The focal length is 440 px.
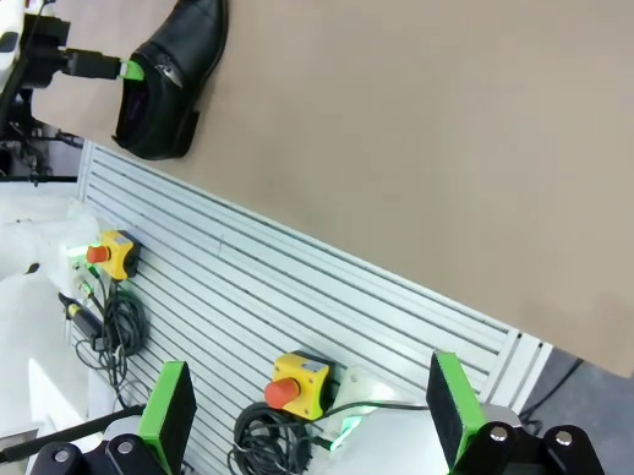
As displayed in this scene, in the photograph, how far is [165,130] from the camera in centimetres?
52.8

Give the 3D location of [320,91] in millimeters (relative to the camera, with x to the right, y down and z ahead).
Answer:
(4, -160, 471)

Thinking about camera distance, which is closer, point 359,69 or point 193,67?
point 359,69

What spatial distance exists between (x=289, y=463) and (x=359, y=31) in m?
0.636

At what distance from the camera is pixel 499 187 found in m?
0.381

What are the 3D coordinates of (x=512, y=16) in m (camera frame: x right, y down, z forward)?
(0.184, -0.207, 0.355)

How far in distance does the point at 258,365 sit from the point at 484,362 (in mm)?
374

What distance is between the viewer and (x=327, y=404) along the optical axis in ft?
2.100

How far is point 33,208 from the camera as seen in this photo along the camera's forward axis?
106.5 cm

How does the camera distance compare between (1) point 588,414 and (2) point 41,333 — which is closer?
(1) point 588,414

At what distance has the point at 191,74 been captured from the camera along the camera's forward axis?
0.521 m

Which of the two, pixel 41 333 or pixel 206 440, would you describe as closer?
pixel 206 440

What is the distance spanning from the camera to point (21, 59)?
1.258 feet

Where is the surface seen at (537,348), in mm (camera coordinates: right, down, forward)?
(271, 135, 489)

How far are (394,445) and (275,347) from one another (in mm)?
273

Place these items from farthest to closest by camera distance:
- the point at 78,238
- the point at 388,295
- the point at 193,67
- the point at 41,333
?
the point at 41,333 > the point at 78,238 > the point at 388,295 > the point at 193,67

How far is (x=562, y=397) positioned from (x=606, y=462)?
0.932 ft

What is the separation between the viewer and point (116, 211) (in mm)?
916

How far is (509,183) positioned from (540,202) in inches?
1.31

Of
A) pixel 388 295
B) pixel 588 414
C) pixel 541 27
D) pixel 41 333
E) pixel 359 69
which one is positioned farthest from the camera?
pixel 41 333

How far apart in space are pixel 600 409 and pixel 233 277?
43.88 inches

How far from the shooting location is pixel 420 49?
0.407m

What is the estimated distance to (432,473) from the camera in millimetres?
486
